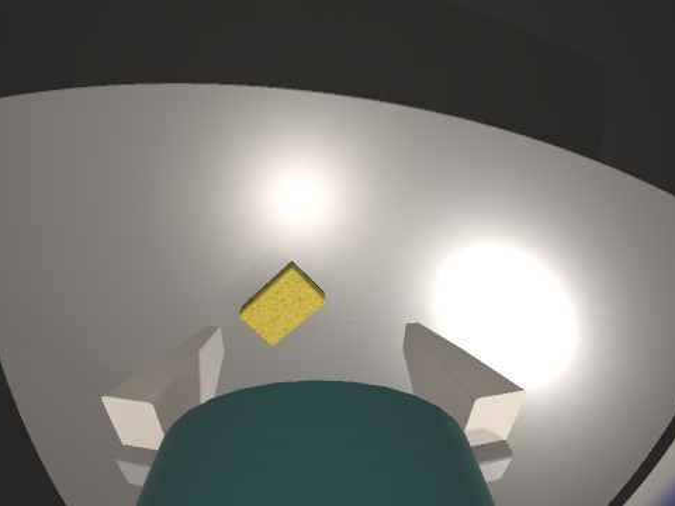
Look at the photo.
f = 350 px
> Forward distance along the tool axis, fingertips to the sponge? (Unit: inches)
10
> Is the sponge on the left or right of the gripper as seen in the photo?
left
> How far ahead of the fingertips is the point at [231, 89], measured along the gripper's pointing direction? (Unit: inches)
11
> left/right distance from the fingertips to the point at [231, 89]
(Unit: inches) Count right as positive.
-3
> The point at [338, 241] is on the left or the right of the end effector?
right
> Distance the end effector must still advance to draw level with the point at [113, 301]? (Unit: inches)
11
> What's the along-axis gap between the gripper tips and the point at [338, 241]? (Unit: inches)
11
